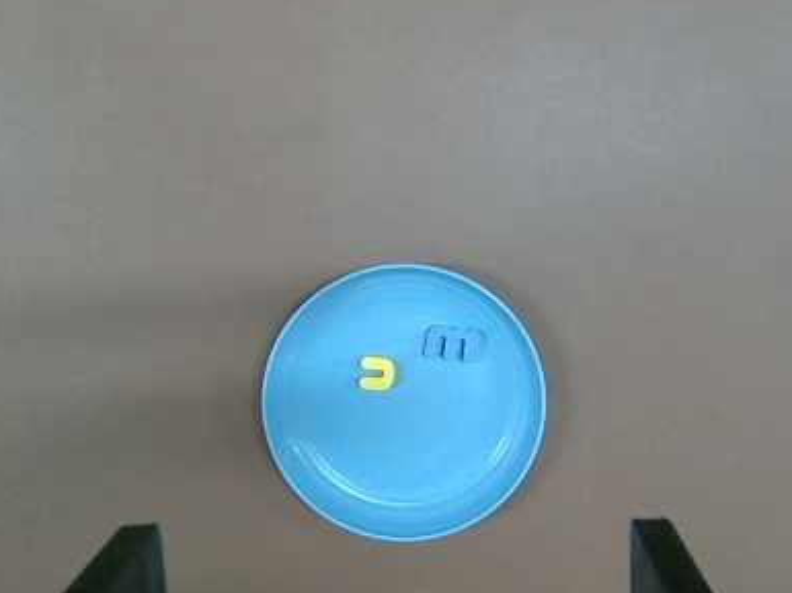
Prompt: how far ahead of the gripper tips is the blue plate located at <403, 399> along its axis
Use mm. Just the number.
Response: 399

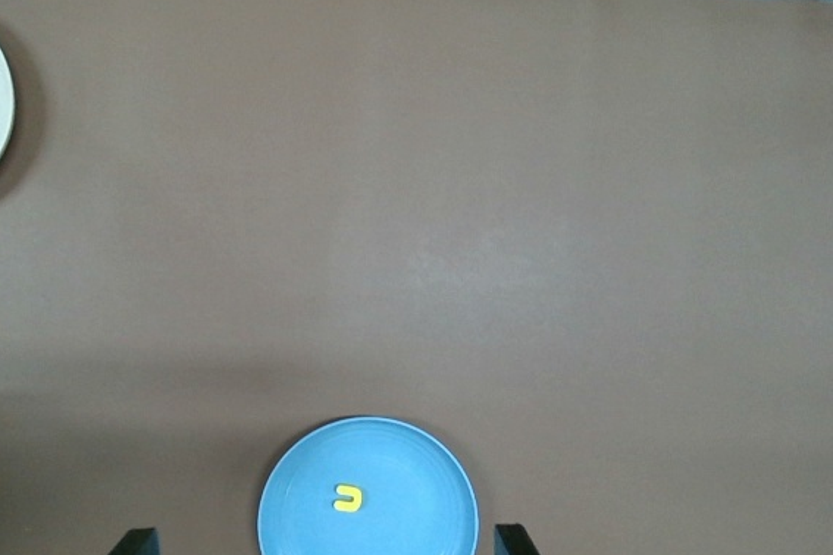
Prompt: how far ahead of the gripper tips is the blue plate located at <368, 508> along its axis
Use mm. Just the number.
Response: 348

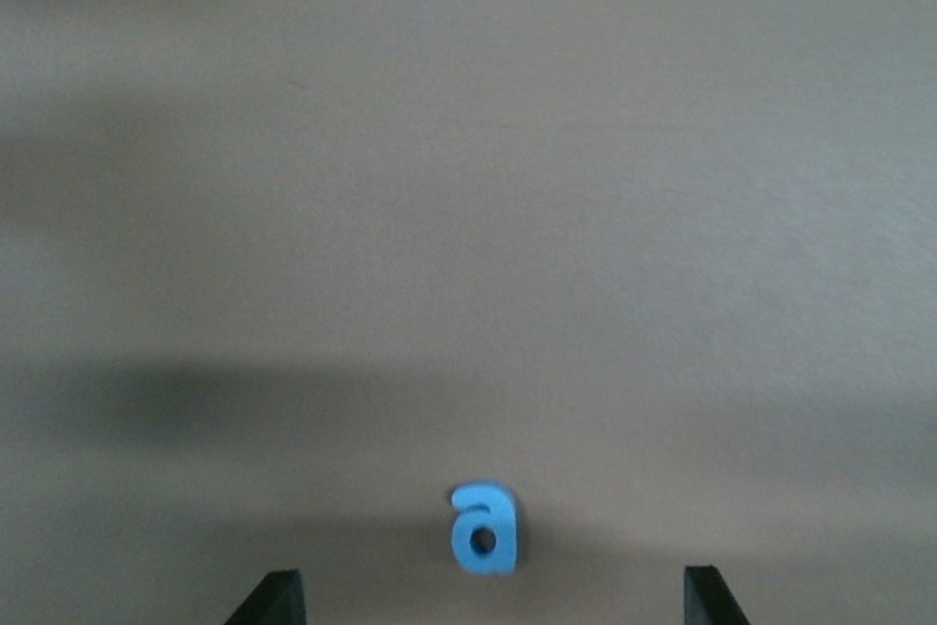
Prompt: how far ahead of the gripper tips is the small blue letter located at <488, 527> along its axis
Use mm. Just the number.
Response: 77

